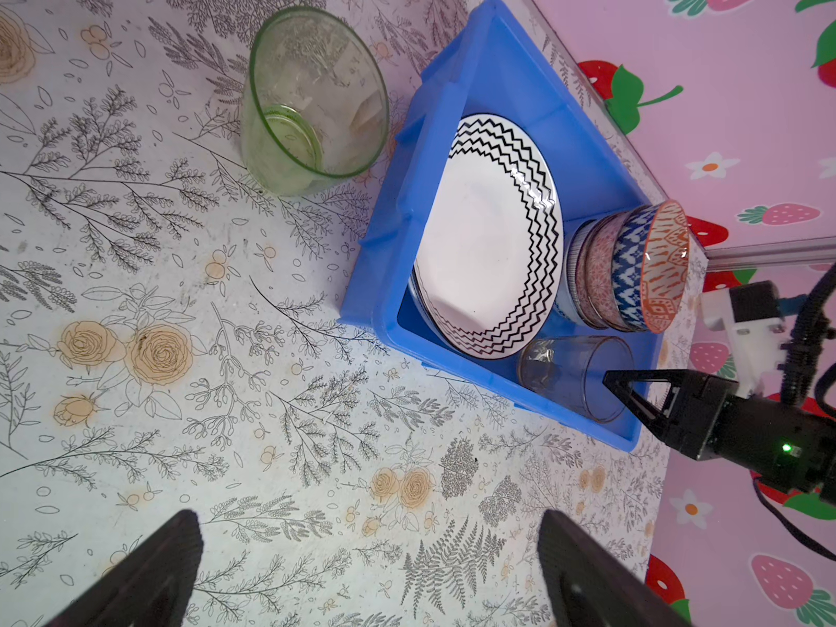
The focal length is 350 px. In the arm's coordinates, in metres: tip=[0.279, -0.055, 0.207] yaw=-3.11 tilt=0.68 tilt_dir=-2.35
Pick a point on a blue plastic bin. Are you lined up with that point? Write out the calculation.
Blue plastic bin: pixel (489, 74)
Where the gripper would land if lowered straight down: (234, 396)
Gap right in the picture ≈ 0.189 m
Gap up in the picture ≈ 0.245 m
Picture right, in the arm's axes = (cos(yaw), sin(yaw)) = (cos(-3.11), sin(-3.11)) = (-1.000, -0.032)
Picture up, in the arm's axes = (-sin(yaw), cos(yaw)) = (0.032, -1.000)
Move = gap right × picture right + gap up × picture up = 0.189 × (-1.000, -0.032) + 0.245 × (0.032, -1.000) = (-0.181, -0.251) m
Target = tip + move = (0.279, -0.055) + (-0.181, -0.251) = (0.098, -0.306) m
Distance to move = √((-0.181)² + (-0.251)²) = 0.309 m
Lined up (within 0.02 m)? 0.309 ≥ 0.02, so no
